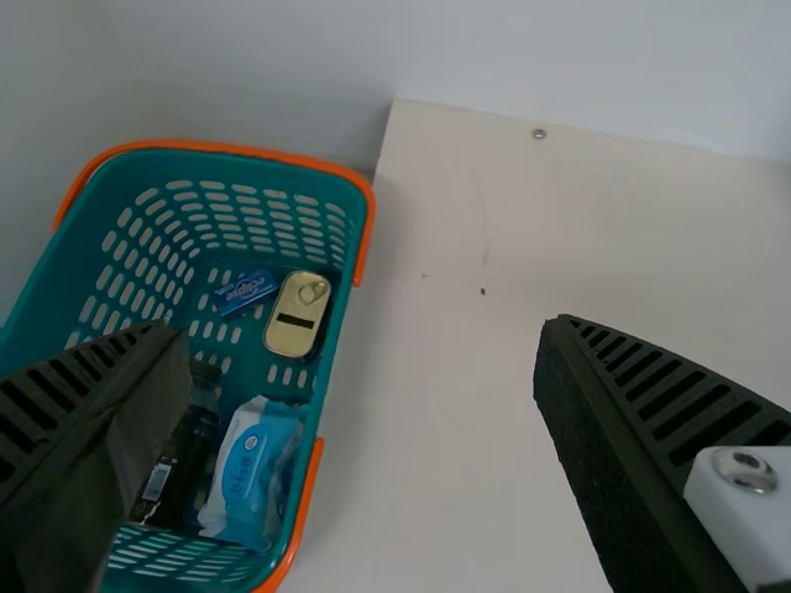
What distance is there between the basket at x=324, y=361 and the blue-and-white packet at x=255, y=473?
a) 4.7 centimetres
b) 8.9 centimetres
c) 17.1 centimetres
c
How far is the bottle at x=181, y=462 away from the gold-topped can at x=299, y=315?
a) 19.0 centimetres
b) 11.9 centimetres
a
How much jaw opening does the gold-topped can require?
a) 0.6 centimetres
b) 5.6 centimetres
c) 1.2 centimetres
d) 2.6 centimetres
b
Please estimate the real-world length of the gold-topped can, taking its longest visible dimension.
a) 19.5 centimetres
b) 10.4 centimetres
b
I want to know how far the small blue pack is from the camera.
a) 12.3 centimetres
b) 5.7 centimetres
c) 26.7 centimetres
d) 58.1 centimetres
d
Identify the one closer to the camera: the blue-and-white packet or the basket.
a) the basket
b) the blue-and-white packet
a
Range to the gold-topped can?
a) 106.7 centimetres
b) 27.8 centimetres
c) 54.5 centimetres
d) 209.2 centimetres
c
